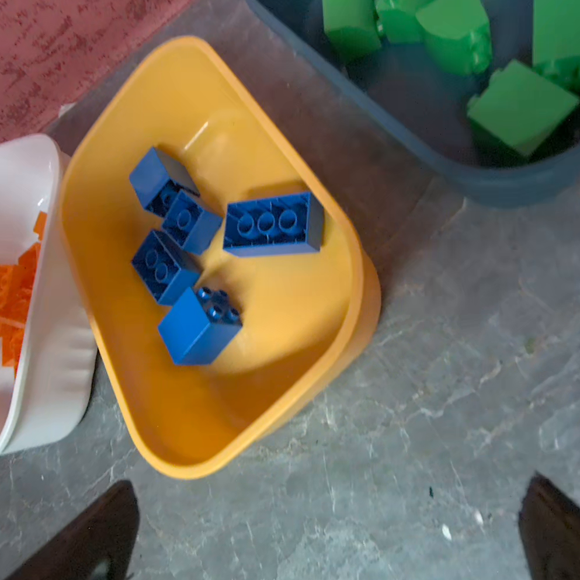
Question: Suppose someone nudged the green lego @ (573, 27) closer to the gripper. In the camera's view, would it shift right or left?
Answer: left

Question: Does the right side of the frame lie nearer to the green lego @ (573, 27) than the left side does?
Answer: yes

